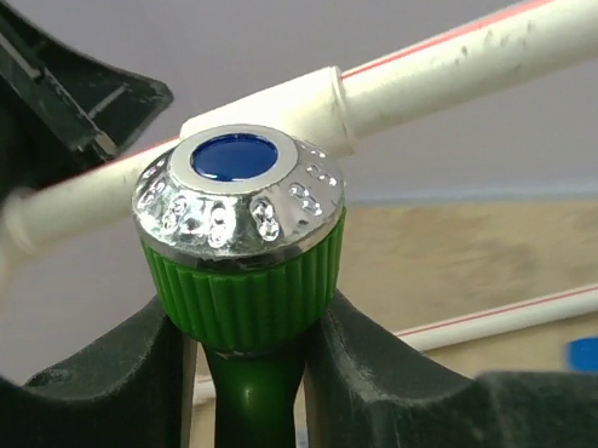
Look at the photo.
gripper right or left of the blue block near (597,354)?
left

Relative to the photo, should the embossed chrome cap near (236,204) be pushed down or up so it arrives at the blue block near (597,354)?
down

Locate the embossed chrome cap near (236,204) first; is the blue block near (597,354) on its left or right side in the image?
right

